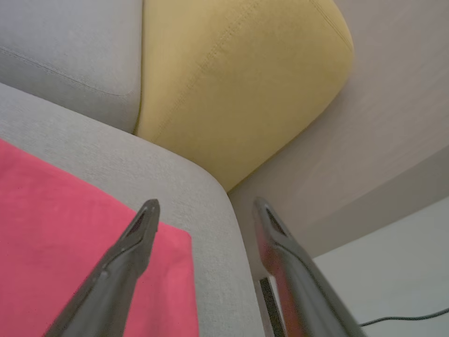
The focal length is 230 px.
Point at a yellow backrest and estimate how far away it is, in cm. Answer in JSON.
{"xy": [240, 80], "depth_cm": 38.8}
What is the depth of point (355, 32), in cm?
47.1
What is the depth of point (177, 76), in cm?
41.6
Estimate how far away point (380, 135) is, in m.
0.41
